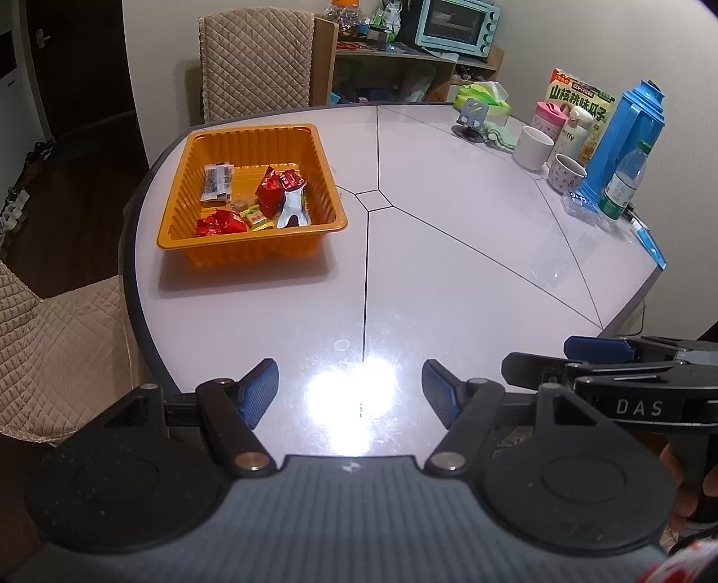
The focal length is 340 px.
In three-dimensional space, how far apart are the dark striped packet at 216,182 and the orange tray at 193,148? 7.5 centimeters
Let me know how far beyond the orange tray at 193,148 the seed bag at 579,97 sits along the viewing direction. 19.3 centimeters
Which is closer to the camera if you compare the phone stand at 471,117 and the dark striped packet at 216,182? The dark striped packet
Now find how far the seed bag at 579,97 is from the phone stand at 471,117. 35.9 centimeters
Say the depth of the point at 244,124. 64.5 centimeters
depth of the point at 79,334 62.0 centimeters
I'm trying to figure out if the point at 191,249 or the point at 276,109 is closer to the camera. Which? The point at 191,249
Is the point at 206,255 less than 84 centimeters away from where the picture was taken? Yes
